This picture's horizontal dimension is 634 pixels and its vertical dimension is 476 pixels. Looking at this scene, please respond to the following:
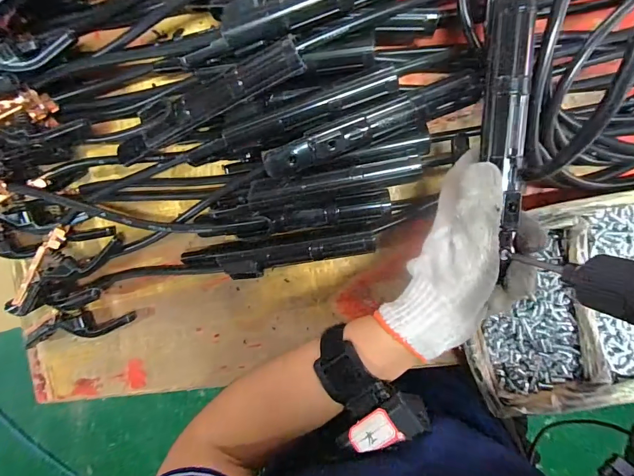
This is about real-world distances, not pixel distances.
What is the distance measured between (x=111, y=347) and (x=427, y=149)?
1.265 feet

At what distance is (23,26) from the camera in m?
0.353

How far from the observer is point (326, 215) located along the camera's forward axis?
357mm

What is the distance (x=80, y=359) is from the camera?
41.4 cm

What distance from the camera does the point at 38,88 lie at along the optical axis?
13.40 inches

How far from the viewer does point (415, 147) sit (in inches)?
13.35

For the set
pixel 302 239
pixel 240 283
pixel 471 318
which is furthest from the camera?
pixel 240 283

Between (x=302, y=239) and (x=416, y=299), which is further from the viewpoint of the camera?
(x=302, y=239)

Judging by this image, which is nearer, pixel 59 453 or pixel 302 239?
pixel 302 239

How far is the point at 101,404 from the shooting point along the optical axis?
46.39 inches

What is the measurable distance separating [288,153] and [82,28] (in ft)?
0.726

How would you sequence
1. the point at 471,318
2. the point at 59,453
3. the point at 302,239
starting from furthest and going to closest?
the point at 59,453
the point at 302,239
the point at 471,318

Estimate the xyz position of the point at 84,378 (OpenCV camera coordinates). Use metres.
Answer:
(-0.255, 0.153, 0.415)

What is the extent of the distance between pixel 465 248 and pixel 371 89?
0.505ft

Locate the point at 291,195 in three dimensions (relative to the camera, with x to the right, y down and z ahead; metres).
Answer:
(-0.023, -0.038, 0.341)

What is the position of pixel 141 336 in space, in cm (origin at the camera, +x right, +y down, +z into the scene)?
(-19.0, 10.6, 40.9)

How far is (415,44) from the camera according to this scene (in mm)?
364

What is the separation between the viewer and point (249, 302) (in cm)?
40.0

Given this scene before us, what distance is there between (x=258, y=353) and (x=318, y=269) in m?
0.111

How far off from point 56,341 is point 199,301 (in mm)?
165

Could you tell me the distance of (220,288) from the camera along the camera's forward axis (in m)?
0.401

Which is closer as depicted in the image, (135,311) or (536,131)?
(536,131)

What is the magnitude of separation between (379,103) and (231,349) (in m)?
0.288
